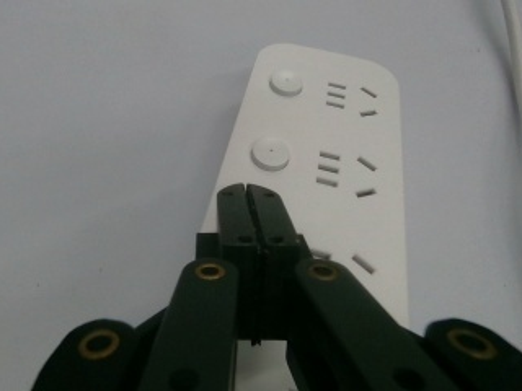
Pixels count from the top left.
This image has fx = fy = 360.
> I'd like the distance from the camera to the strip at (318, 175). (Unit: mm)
129 mm
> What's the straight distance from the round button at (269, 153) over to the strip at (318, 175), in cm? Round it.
2 cm
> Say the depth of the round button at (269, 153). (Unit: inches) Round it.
5 in
